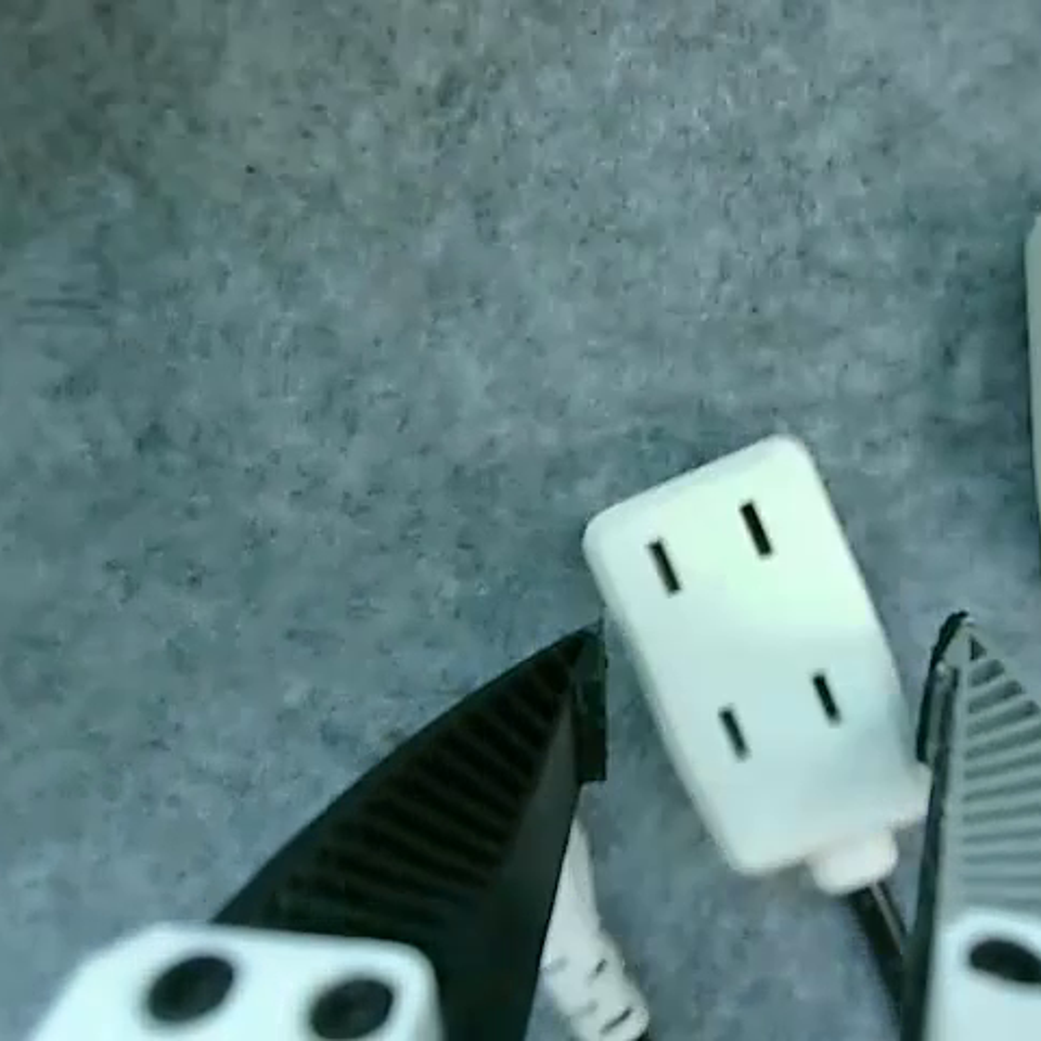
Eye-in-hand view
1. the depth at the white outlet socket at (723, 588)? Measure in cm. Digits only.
12.2
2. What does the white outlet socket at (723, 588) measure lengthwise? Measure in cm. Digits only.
5.9
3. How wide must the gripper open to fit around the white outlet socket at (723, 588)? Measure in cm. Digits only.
3.1
